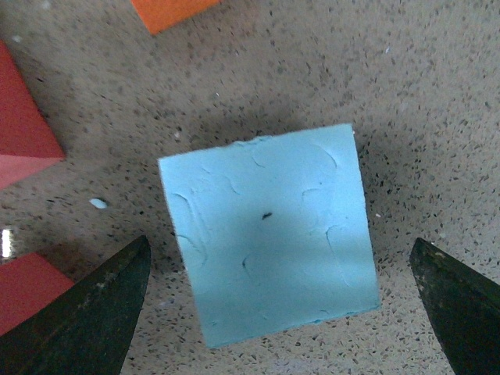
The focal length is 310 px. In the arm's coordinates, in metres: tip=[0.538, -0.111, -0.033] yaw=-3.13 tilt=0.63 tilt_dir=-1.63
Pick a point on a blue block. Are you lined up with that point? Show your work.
Blue block: pixel (269, 230)
Where the gripper would land if lowered vertically: (280, 248)
Error right in the image: about -0.005 m
Error up in the image: about 0.006 m
Image right, in the arm's axes = (cos(yaw), sin(yaw)) = (cos(-3.13), sin(-3.13)) = (-1.000, -0.012)
Image up, in the arm's axes = (-sin(yaw), cos(yaw)) = (0.012, -1.000)
Move = error right * image right + error up * image up = -0.005 * (-1.000, -0.012) + 0.006 * (0.012, -1.000) = (0.005, -0.006) m
Goal = tip + move = (0.538, -0.111) + (0.005, -0.006) = (0.543, -0.117) m
Length of the move = sqrt(0.005^2 + (-0.006)^2) = 0.008 m
Lined up (within 0.02 m)? 0.008 < 0.02, so yes
